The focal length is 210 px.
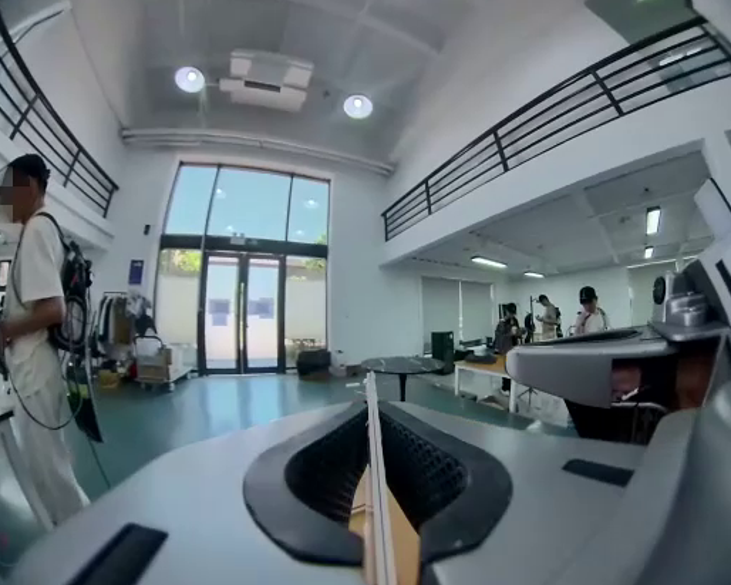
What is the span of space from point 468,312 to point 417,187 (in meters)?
3.651

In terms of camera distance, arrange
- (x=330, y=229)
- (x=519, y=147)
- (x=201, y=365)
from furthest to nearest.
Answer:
(x=330, y=229) → (x=201, y=365) → (x=519, y=147)

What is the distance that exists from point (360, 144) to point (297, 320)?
4115 mm

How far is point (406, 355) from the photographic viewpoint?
459.2cm

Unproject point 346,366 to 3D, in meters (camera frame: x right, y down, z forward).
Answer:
(-0.362, 1.387, 3.901)

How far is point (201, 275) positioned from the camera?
3.351 meters

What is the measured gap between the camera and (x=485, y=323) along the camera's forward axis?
227.22 inches

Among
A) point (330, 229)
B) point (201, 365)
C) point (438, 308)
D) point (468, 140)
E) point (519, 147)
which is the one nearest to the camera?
point (519, 147)

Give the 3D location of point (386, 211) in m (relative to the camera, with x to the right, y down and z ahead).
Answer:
(0.442, -1.759, 4.511)

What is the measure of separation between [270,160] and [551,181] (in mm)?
4561

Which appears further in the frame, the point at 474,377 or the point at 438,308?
the point at 438,308

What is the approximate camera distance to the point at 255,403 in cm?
239.6

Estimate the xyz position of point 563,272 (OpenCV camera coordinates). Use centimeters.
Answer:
(501.3, -54.2, 431.3)

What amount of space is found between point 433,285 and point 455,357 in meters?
1.821

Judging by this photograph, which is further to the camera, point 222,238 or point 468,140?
point 222,238

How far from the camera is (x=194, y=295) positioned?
3.279 meters

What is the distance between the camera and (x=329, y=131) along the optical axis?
409.0cm

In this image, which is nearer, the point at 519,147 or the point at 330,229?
the point at 519,147

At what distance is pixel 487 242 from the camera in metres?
3.535

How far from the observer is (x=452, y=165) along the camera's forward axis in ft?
9.528

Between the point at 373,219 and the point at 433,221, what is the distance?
5.941 feet

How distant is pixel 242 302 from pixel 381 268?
9.339ft

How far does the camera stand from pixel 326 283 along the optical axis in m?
4.273
